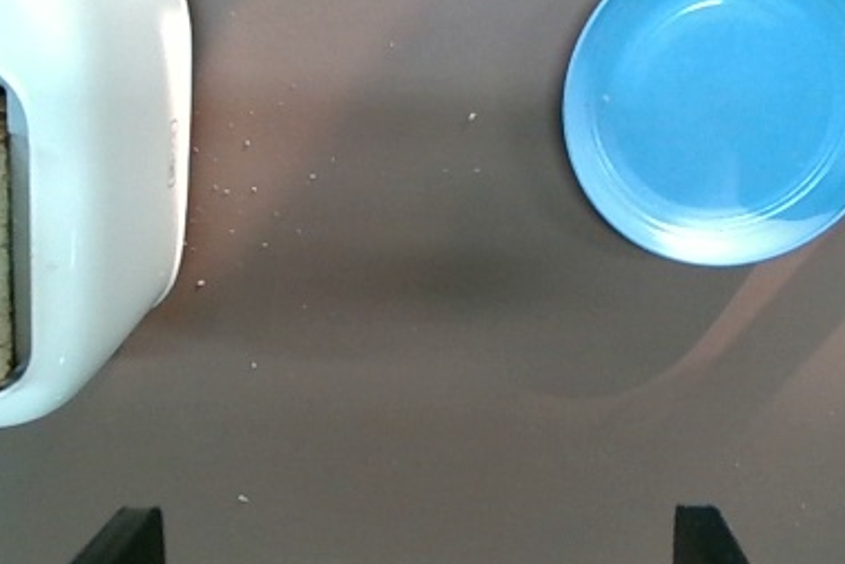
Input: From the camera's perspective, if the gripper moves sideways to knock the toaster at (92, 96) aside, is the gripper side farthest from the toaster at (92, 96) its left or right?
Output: Right.
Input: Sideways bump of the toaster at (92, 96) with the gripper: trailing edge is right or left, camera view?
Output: Right.
